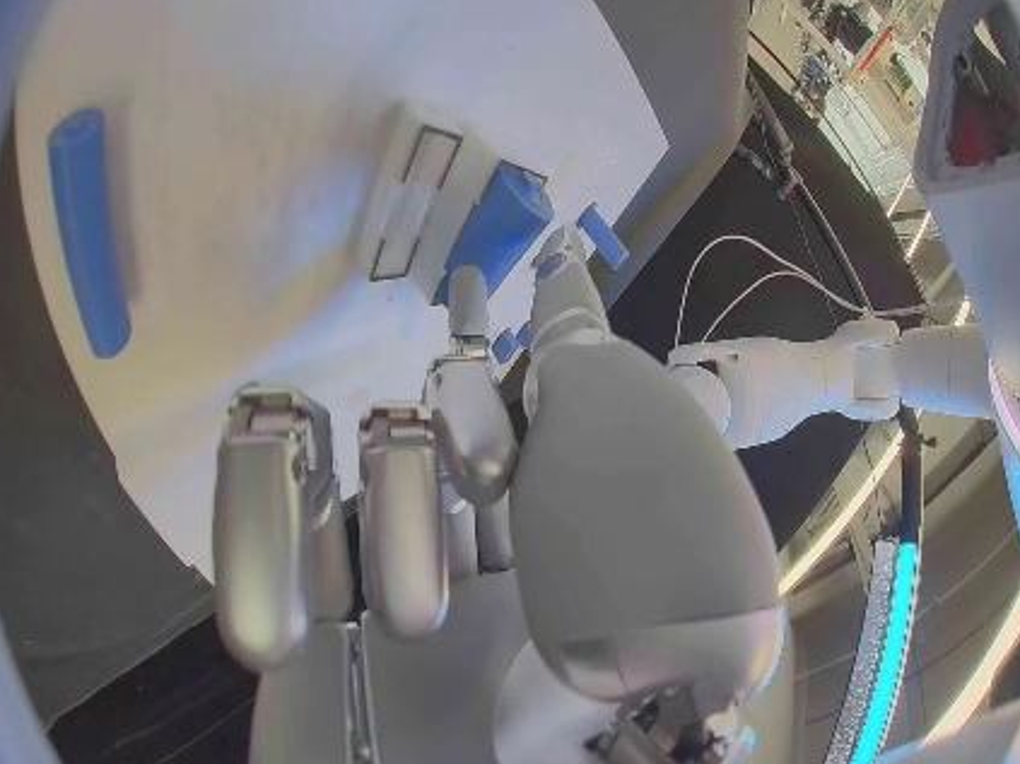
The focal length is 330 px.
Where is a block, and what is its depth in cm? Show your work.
Pixel: (502, 227)
Edge pixels: (465, 227), (520, 257)
Size in the image = √((520 − 465)² + (257 − 227)²) = 63 px
Actual size ≈ 2.5 cm
Distance from the camera = focal length × actual size ÷ size in the image = 330 × 2.5 ÷ 63 = 13.1 cm
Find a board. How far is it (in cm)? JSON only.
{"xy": [420, 203], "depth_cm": 10.8}
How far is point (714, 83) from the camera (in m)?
0.236
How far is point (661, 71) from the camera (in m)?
0.170
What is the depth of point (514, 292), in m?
0.249
